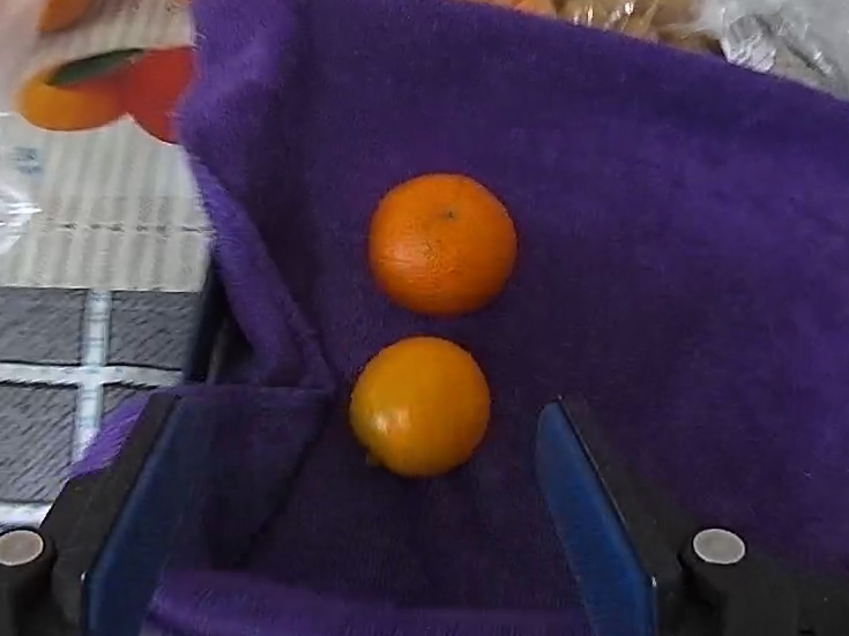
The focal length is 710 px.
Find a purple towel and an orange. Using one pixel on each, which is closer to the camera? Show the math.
Purple towel: pixel (722, 230), depth ≈ 24.1 cm
Orange: pixel (439, 240), depth ≈ 18.8 cm
Depths: 18.8 < 24.1
Closer to the camera: orange
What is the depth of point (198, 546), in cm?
14.0
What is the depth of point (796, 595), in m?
0.062
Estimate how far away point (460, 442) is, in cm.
16.3
